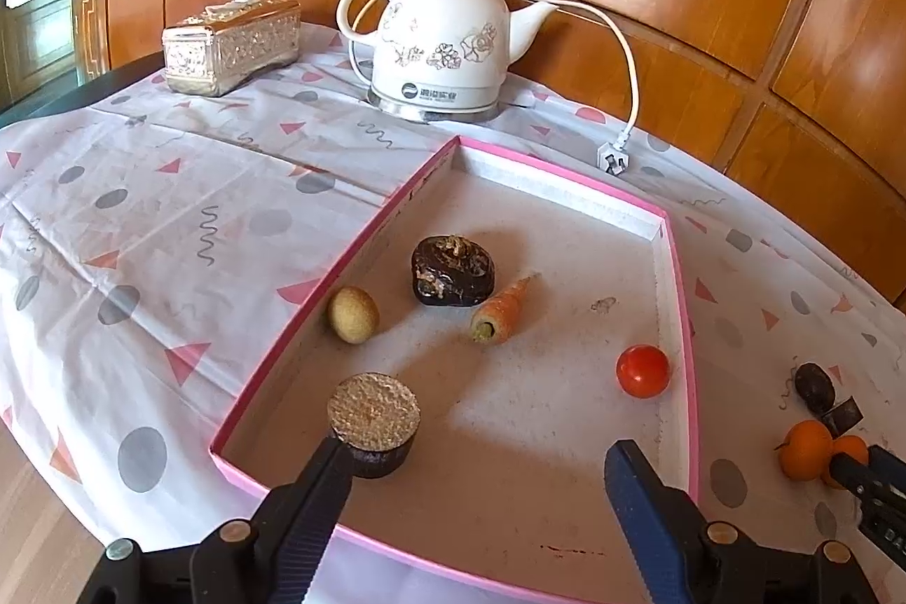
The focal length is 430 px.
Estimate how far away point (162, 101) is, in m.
0.37
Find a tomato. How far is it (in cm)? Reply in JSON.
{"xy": [642, 367], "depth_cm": 20.7}
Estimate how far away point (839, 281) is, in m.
0.42
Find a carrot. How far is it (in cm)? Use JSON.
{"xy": [494, 319], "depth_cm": 20.7}
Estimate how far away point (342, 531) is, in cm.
12.3
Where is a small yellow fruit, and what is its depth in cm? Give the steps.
Position in the image: (354, 317)
Opposite edges: (333, 294), (373, 334)
Apparent size = √((373 − 333)² + (334 − 294)²) = 57 px
Real size ≈ 2.6 cm
Distance from the camera = focal length × real size ÷ apparent size = 430 × 2.6 ÷ 57 = 19.6 cm
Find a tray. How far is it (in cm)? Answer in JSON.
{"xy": [498, 500], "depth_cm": 17.0}
